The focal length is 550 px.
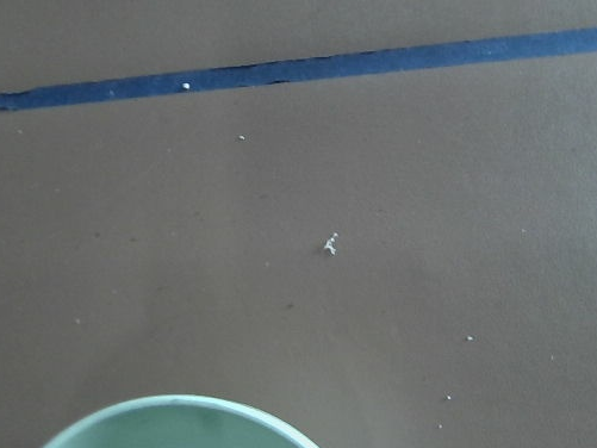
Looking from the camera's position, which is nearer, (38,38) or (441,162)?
(441,162)

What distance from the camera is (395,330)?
0.216 meters

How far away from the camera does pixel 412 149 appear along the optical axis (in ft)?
0.738

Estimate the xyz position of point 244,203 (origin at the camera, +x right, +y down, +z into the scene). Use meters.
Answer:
(-0.022, -0.009, 0.231)

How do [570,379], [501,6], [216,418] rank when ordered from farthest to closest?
1. [501,6]
2. [570,379]
3. [216,418]

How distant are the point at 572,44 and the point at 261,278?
0.509 ft

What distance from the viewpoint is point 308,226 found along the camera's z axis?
0.742ft

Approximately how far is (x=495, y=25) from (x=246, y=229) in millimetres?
131

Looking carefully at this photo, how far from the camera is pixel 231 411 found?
7.10 inches

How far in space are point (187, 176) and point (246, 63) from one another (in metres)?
0.055

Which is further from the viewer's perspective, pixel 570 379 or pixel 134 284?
pixel 134 284

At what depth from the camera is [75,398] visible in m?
0.229

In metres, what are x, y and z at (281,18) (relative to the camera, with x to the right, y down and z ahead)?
(-0.007, -0.088, 0.240)

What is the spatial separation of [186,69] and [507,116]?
0.136m

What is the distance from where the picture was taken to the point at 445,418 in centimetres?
20.9

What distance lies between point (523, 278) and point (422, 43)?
10.3cm

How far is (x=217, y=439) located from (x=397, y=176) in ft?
0.402

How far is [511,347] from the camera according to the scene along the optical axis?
0.210 meters

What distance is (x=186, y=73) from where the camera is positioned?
0.243 meters

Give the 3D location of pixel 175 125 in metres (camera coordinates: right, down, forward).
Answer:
(-0.053, -0.042, 0.240)

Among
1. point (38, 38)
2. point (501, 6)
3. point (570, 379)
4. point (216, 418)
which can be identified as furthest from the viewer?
point (38, 38)

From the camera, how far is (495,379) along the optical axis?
0.685ft

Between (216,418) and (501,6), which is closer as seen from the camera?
(216,418)
